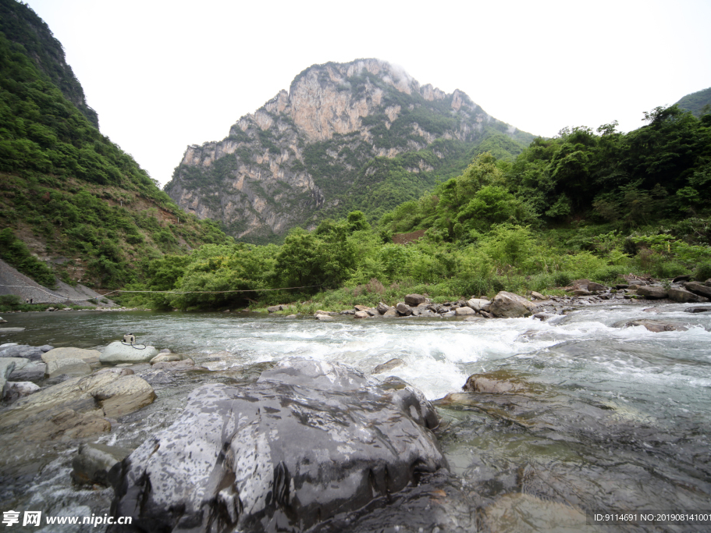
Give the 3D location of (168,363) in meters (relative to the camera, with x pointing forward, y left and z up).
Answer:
(6.21, 3.94, -2.05)

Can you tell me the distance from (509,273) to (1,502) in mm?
19260

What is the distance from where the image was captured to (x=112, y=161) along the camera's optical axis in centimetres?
6084

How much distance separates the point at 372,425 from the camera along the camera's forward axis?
94.7 inches

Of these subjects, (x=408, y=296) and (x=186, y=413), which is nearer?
(x=186, y=413)

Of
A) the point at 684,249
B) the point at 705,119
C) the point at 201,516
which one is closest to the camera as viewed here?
the point at 201,516

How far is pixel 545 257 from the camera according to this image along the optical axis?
18.3 m

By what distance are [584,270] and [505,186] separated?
18.4m

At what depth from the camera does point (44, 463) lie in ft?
9.24

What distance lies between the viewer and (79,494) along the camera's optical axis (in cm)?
231

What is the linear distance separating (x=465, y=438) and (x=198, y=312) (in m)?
25.7

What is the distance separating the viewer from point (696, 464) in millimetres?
2083

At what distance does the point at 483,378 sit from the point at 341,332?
624 cm

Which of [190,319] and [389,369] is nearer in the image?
[389,369]

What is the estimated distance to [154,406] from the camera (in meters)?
3.98

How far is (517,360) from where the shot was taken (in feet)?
17.0

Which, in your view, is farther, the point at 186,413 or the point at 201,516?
the point at 186,413

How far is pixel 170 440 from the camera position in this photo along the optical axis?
200 centimetres

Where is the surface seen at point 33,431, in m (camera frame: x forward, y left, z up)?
(3.33, 3.57, -1.84)

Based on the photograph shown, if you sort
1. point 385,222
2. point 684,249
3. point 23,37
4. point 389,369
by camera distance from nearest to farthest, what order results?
point 389,369 < point 684,249 < point 385,222 < point 23,37

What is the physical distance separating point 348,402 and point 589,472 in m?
2.01

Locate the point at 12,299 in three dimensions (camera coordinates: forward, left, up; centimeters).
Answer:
(2583, 2947, -282)

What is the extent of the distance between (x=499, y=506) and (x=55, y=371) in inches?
324
